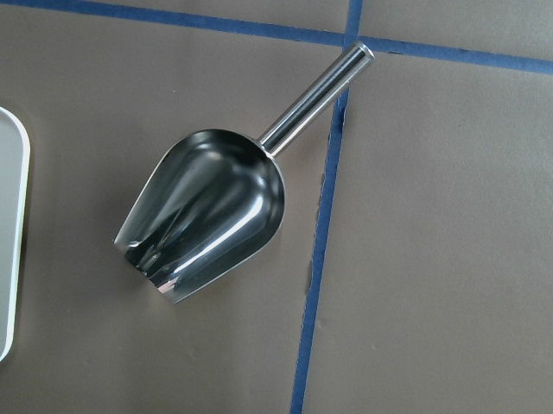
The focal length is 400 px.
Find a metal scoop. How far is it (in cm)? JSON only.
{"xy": [206, 207], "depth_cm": 29.7}
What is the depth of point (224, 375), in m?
0.338
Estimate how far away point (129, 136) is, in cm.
32.3
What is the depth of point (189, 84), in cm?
31.9
